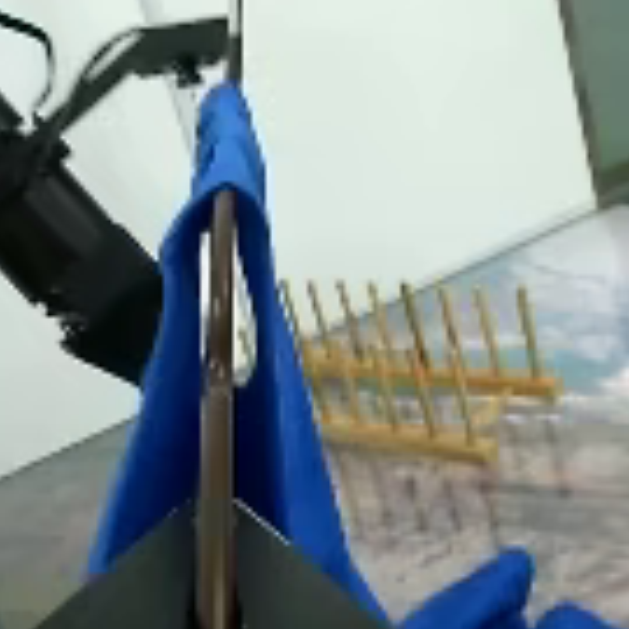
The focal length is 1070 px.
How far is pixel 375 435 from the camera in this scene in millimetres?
993

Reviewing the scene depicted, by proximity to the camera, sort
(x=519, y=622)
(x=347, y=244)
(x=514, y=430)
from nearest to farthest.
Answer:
(x=519, y=622), (x=514, y=430), (x=347, y=244)

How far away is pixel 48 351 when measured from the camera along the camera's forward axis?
1256 millimetres

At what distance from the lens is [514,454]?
0.906 m

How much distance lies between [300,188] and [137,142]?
0.705ft

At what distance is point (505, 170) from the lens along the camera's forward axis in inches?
58.04

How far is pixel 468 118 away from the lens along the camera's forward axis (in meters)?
1.426

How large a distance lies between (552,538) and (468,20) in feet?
2.608

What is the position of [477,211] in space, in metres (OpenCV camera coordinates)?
(0.214, -0.134, 1.466)

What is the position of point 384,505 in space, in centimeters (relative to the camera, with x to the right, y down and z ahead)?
(5.8, 15.8, 88.5)

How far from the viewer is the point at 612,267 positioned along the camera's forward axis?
122.6 centimetres

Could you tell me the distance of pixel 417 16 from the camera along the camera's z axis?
1.348 metres

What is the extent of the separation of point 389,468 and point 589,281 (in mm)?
394

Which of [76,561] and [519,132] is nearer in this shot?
[76,561]

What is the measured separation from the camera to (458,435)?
95.0 centimetres

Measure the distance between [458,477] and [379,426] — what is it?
12.9cm

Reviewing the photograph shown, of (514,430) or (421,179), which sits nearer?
(514,430)

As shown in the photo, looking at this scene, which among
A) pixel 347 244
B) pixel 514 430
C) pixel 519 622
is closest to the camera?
pixel 519 622

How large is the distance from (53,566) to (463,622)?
1.369 feet

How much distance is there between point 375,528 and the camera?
85.6 cm

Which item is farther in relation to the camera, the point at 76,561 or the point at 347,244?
the point at 347,244

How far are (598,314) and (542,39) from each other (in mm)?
484

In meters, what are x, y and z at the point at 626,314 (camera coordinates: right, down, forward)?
(0.308, 0.002, 1.105)
